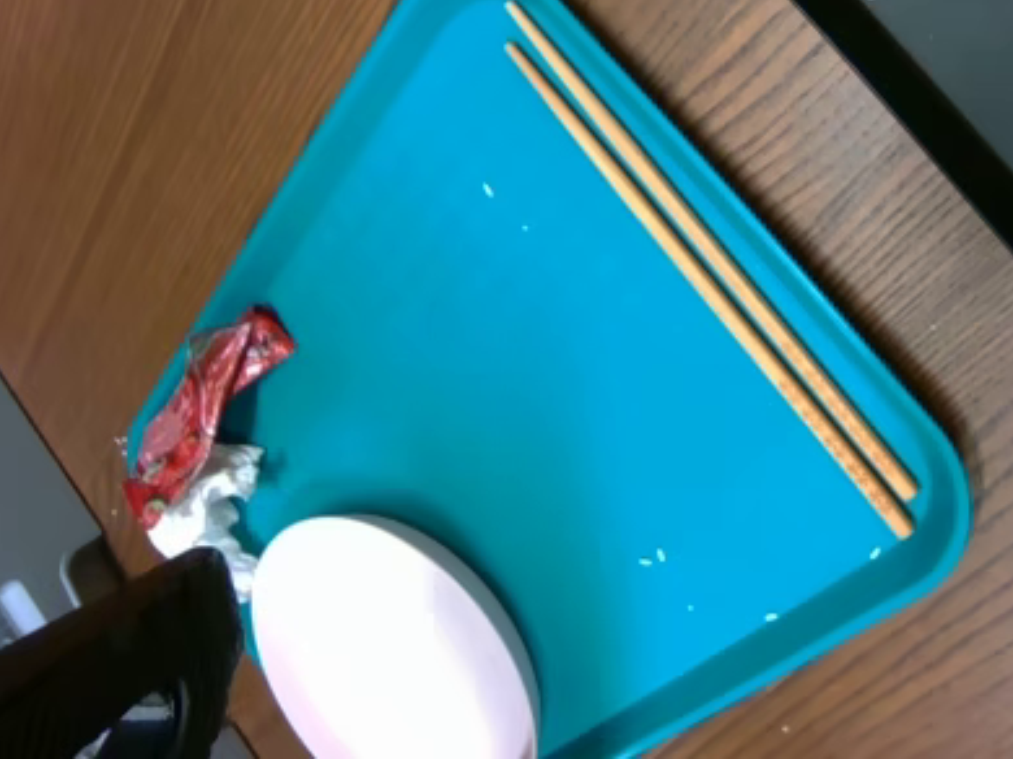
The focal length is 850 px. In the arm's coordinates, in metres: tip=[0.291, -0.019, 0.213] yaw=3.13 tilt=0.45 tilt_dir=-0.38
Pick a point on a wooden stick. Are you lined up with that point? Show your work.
Wooden stick: pixel (609, 126)
Where the gripper would land: (905, 230)
Gap right in the picture ≈ -0.111 m
Gap up in the picture ≈ 0.033 m
Picture right, in the arm's axes = (cos(yaw), sin(yaw)) = (cos(3.13), sin(3.13)) = (-1.000, 0.012)
Picture up, in the arm's axes = (-sin(yaw), cos(yaw)) = (-0.012, -1.000)
Move = gap right · picture right + gap up · picture up = -0.111 · (-1.000, 0.012) + 0.033 · (-0.012, -1.000) = (0.111, -0.034) m
New position = tip + move = (0.291, -0.019) + (0.111, -0.034) = (0.402, -0.053) m
Length of the move = √(0.111² + (-0.034)²) = 0.116 m
Lined up (within 0.02 m)? 0.116 ≥ 0.02, so no
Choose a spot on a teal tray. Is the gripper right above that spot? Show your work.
Teal tray: pixel (518, 404)
Where the gripper would land: (905, 230)
Gap right in the picture ≈ -0.161 m
Gap up in the picture ≈ -0.093 m
Picture right, in the arm's axes = (cos(yaw), sin(yaw)) = (cos(3.13), sin(3.13)) = (-1.000, 0.012)
Picture up, in the arm's axes = (-sin(yaw), cos(yaw)) = (-0.012, -1.000)
Move = gap right · picture right + gap up · picture up = -0.161 · (-1.000, 0.012) + (-0.093) · (-0.012, -1.000) = (0.162, 0.091) m
New position = tip + move = (0.291, -0.019) + (0.162, 0.091) = (0.453, 0.072) m
Length of the move = √(0.162² + 0.091²) = 0.186 m
Lined up (within 0.02 m)? 0.186 ≥ 0.02, so no
